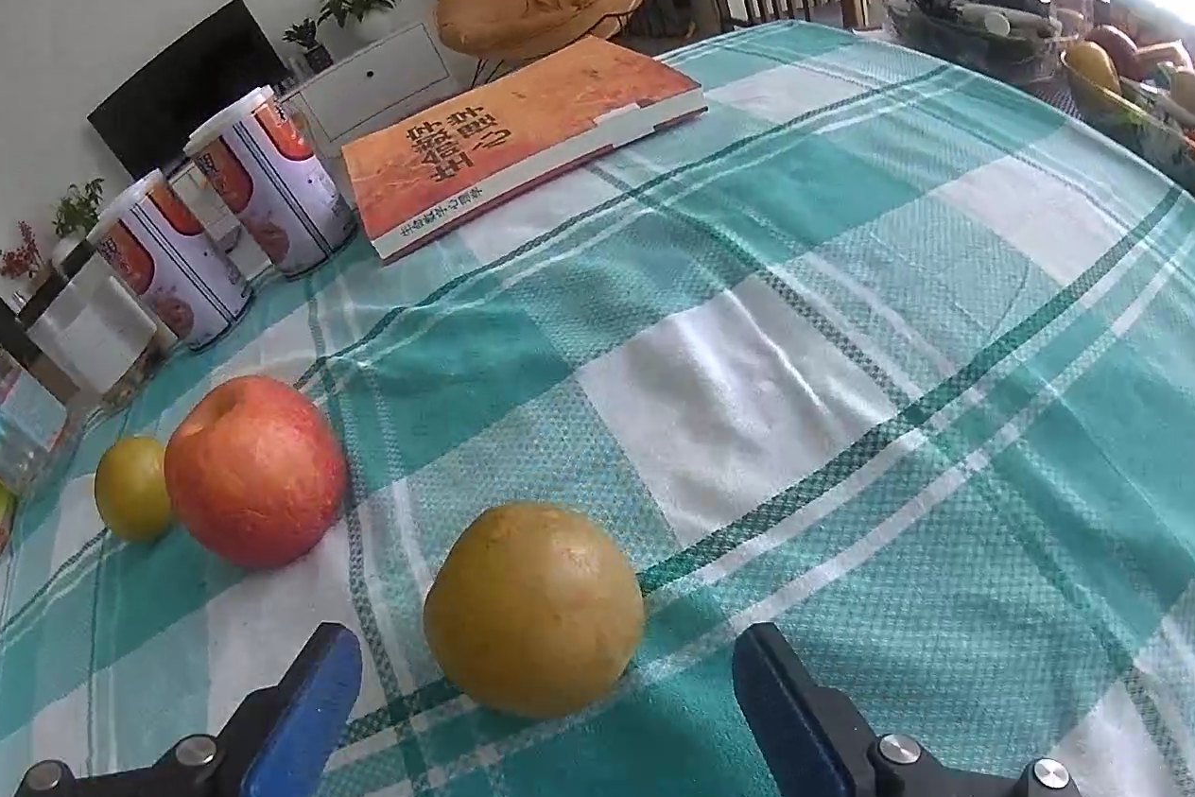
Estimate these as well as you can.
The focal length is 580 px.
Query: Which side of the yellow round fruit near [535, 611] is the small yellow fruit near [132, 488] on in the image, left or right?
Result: left
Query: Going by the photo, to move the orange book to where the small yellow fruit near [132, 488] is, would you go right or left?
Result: left
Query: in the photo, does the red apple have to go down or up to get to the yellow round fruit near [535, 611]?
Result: down
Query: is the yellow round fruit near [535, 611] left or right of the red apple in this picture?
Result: right
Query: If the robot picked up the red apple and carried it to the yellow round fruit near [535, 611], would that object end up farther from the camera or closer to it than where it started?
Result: closer
